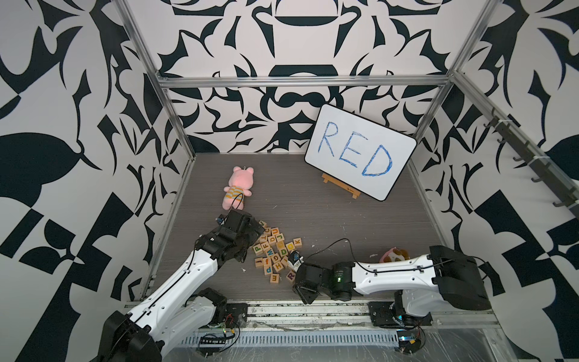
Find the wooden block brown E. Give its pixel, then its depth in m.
(274, 278), 0.810 m
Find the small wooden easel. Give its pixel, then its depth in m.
(355, 192), 1.019 m
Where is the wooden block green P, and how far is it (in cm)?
(257, 249), 87.4 cm
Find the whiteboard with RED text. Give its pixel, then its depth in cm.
(370, 157), 95.1 cm
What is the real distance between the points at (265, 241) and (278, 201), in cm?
21.1
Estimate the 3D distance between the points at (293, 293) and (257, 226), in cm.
27.9
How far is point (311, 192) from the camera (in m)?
1.04
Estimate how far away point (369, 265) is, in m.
0.54
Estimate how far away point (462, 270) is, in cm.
46.4
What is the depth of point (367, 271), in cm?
53.0
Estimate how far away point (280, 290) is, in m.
0.82
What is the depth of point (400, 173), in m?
0.91
